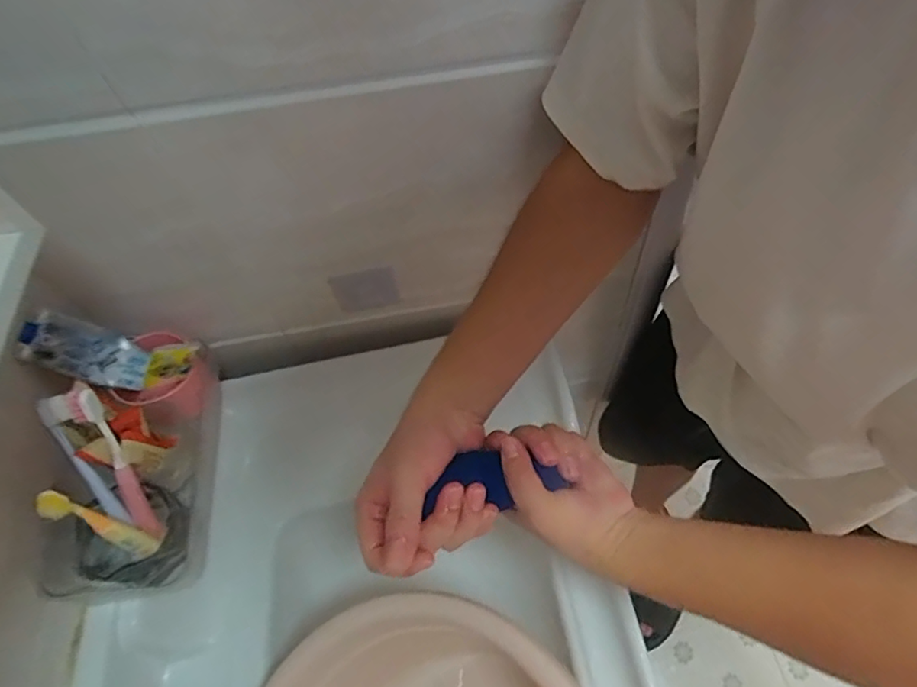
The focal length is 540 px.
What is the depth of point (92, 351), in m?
0.490
